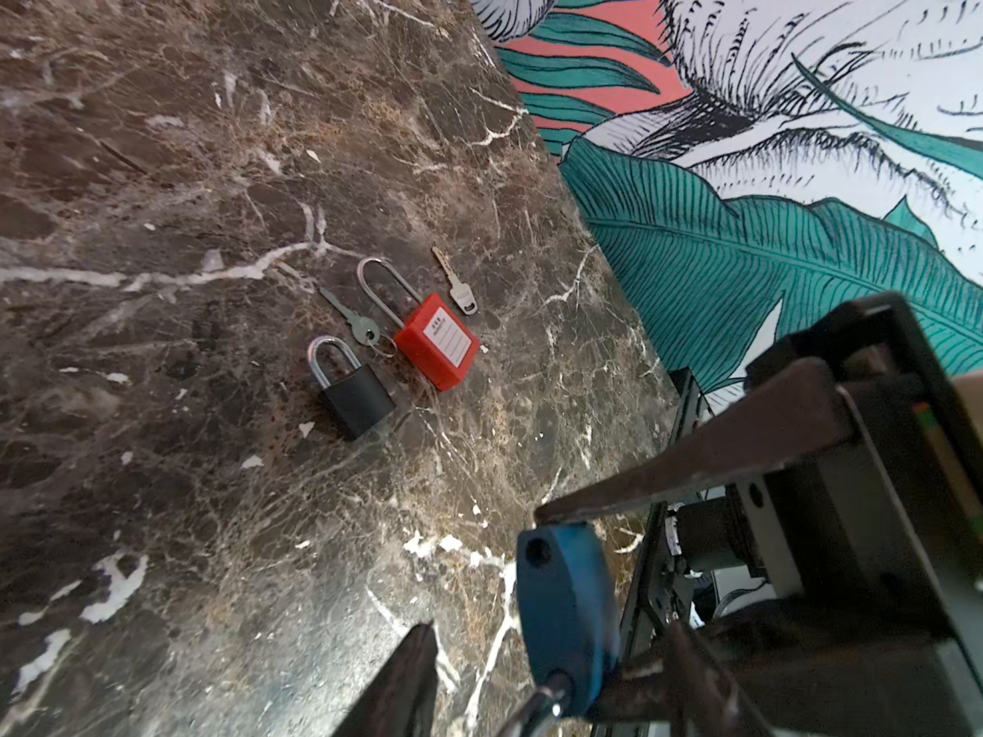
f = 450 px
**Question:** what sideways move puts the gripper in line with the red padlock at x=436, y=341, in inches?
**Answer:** Compared with the fingertips, the red padlock at x=436, y=341 sits off to the side by 2.5in left.

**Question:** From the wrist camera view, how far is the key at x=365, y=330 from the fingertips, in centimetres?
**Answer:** Distance from the claw tips to the key at x=365, y=330 is estimated at 21.5cm.

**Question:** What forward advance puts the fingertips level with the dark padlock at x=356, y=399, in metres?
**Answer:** Depth-wise, along the approach, the dark padlock at x=356, y=399 lies in front of the fingers by 0.145m.

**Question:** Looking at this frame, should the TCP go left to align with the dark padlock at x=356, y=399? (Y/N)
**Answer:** Y

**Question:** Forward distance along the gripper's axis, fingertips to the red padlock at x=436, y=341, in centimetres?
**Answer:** For the fingertips to be even with the red padlock at x=436, y=341, the arm must advance 20.0cm.

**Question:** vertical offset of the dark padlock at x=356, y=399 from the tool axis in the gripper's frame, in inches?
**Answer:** The up/down offset of the dark padlock at x=356, y=399 from the tool axis, in the gripper frame, is 0.9in down.

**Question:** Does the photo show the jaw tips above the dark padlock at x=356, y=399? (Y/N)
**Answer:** N.

